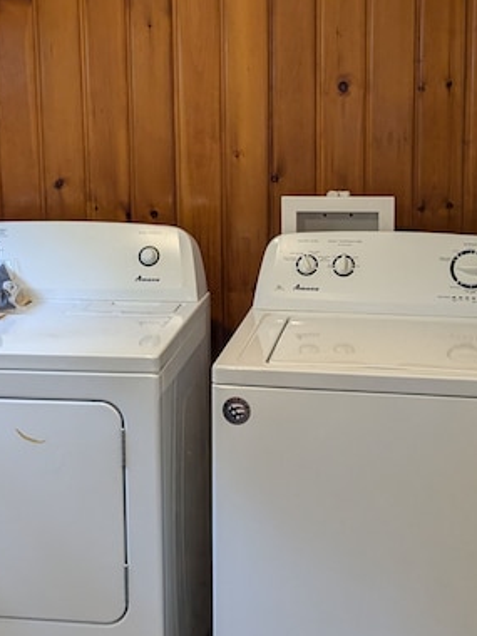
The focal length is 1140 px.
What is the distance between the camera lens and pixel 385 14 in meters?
2.82

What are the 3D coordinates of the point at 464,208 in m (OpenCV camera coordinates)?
(0.58, -0.28, 2.90)

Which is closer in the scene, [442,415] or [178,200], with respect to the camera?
[442,415]

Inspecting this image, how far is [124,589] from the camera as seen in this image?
7.82 ft

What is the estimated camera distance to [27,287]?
2885 mm

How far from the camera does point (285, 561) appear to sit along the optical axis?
7.54 feet

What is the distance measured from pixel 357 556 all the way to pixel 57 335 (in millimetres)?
781

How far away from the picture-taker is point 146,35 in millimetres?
2927

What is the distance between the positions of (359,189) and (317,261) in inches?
10.7

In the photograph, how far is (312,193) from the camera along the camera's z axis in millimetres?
2957

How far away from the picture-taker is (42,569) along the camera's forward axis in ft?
7.85

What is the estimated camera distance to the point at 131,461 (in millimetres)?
2319

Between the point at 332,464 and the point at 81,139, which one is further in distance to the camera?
the point at 81,139

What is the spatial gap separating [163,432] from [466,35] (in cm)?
127

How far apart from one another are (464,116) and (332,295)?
0.58 meters

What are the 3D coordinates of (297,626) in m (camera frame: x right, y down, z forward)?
(0.12, 0.61, 2.33)

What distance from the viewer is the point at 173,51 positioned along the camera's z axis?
293cm

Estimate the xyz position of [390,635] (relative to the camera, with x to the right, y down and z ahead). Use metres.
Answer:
(0.30, 0.62, 2.30)

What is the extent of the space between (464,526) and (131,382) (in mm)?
704

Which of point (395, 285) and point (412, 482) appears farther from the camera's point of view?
point (395, 285)

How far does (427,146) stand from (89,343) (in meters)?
1.05
